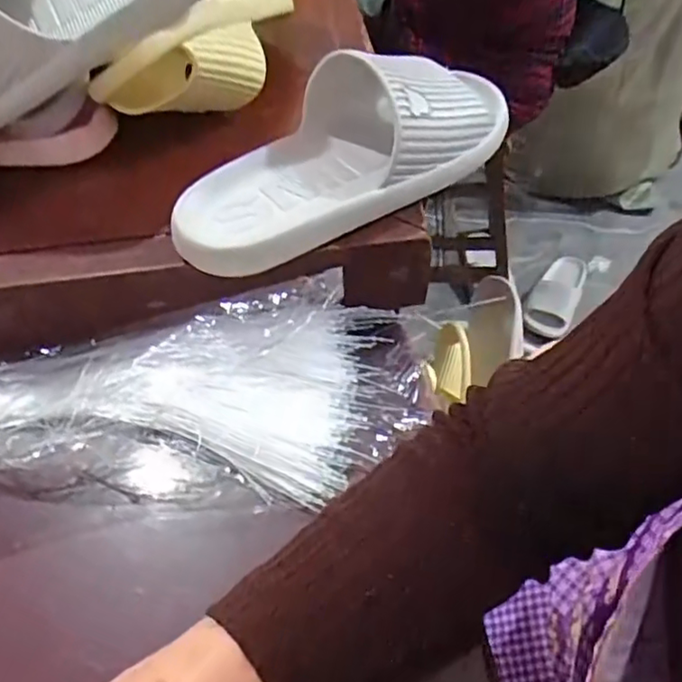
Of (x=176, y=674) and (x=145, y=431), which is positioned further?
(x=145, y=431)

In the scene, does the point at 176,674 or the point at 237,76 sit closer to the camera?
the point at 176,674

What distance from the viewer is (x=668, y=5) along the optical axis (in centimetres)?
141.9

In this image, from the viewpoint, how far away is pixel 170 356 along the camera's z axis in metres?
0.410

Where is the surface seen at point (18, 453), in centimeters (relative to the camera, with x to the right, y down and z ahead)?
(-20.0, 6.9, 38.7)

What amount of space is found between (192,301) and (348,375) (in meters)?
0.114

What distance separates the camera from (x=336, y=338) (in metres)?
0.410

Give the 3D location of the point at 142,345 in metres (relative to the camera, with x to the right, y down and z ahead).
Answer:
(-0.131, 0.003, 0.415)

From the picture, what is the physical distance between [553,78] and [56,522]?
3.463 ft

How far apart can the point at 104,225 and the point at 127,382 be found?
110mm

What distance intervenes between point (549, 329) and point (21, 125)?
1.228 meters

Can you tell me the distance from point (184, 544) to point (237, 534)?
0.031 meters

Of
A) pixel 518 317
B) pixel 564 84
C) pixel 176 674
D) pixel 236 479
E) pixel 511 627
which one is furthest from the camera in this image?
pixel 518 317

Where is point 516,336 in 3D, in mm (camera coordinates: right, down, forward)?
(362, -8, 1291)

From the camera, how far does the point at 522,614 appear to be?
31.8 centimetres

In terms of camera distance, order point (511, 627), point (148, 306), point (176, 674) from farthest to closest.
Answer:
point (148, 306)
point (511, 627)
point (176, 674)

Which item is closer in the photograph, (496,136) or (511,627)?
(511,627)

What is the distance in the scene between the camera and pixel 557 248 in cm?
166.5

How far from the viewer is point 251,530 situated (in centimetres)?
36.5

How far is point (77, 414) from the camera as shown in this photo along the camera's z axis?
40.3 cm

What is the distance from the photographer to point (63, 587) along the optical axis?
34.8 cm

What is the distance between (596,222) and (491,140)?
4.643 ft

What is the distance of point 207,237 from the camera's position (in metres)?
0.382
